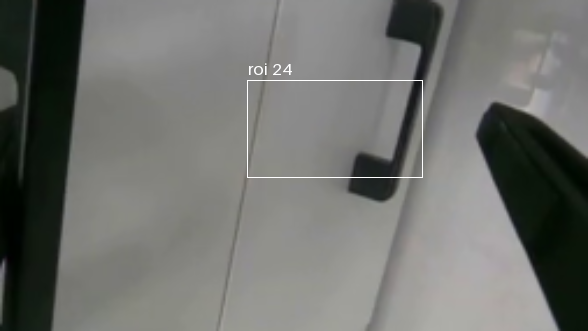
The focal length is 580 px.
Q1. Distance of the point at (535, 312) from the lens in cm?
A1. 48.9 cm

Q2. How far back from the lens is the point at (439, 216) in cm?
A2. 51.6 cm

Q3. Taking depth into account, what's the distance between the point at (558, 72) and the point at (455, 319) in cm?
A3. 21.9 cm

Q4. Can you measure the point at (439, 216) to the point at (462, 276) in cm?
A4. 5.4 cm

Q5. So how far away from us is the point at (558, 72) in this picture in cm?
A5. 45.5 cm

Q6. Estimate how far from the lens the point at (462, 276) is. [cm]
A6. 51.4 cm

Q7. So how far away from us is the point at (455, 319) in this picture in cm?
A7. 52.2 cm

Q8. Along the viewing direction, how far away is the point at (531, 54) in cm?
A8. 46.1 cm

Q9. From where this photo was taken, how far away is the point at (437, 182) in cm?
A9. 51.2 cm

